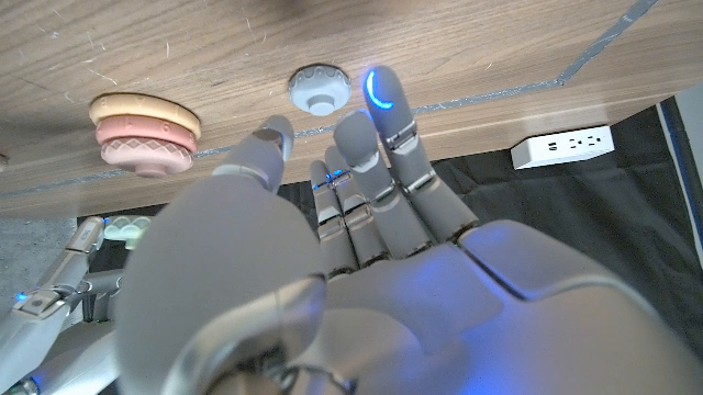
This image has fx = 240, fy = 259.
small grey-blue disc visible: true
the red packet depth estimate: not visible
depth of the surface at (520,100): 32 cm
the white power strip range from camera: 45 cm
